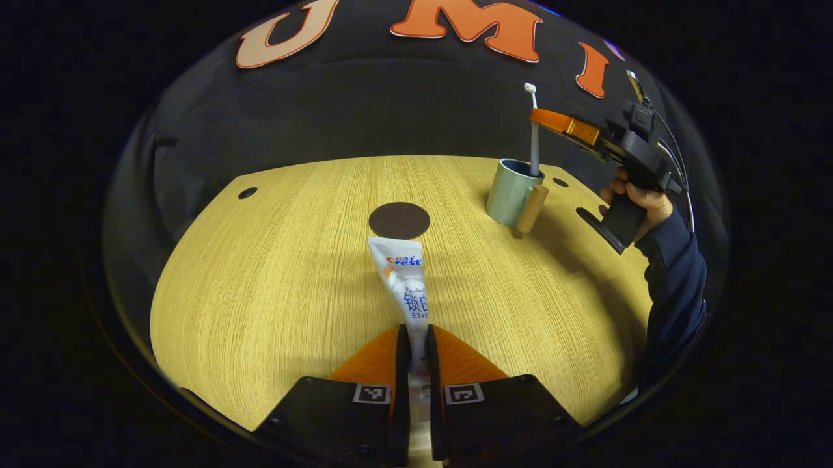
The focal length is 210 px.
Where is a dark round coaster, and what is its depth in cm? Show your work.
Pixel: (400, 220)
Opposite edges: (369, 221), (429, 221)
Apparent span = 429 − 369 = 60 px
True span ≈ 9.9 cm
Distance = focal length × true span / apparent span = 210 × 9.9 / 60 = 34.6 cm
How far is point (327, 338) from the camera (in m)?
0.18
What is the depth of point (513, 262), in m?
0.27
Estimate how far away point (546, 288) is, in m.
0.24
